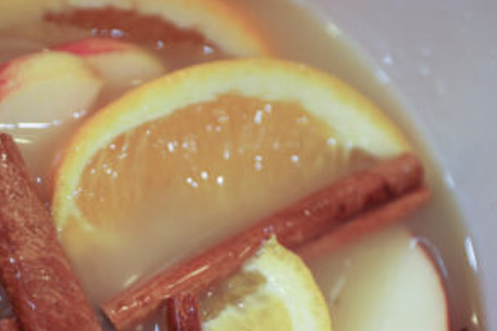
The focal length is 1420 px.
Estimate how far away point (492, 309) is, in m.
0.304
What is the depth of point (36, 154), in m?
0.297
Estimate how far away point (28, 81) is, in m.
0.296
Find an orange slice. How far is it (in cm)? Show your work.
Position in the image: (204, 161)
Edge pixels: (57, 222), (364, 99)
Size in the image = sqrt((364 - 57)^2 + (222 - 99)^2) = 331 px
Actual size ≈ 6.9 cm
Depth = focal length * actual size / size in the image = 1420 * 6.9 / 331 = 29.6 cm
